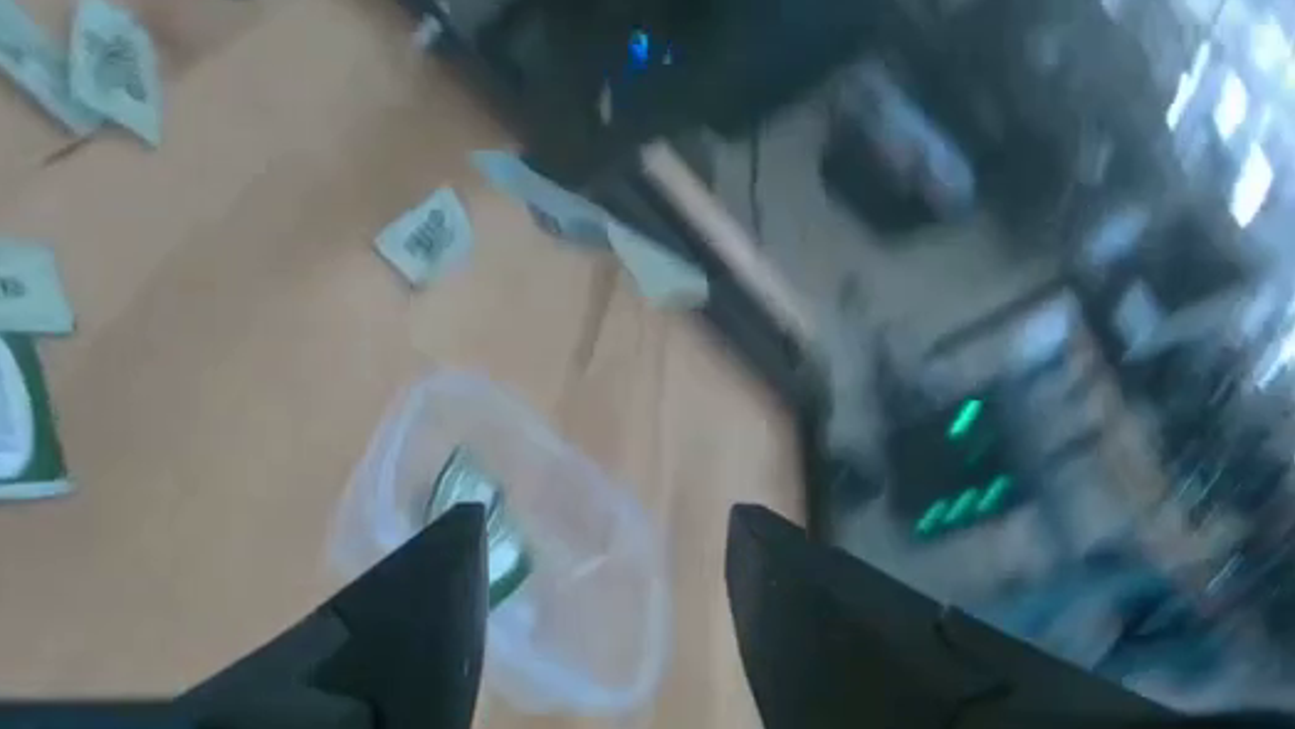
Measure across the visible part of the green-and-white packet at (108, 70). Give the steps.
True span ≈ 3.5 cm
Edge pixels: (70, 70), (156, 70)
Span in the image = 156 - 70 = 86 px
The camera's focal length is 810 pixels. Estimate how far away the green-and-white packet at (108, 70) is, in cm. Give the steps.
Distance from the camera = focal length × true span / span in the image = 810 × 3.5 / 86 = 33.0 cm
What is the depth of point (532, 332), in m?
0.450
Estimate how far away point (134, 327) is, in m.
0.276
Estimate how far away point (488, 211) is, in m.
0.473
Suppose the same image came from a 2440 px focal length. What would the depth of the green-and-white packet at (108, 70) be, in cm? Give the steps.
Distance from the camera = focal length × true span / span in the image = 2440 × 3.5 / 86 = 99.3 cm
